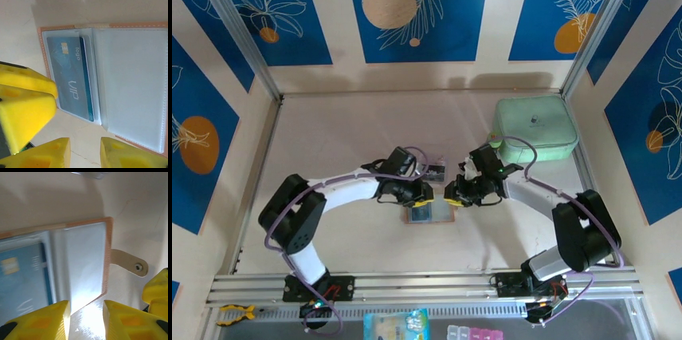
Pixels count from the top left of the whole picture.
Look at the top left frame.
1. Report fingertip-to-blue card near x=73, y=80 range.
approx. 90 mm
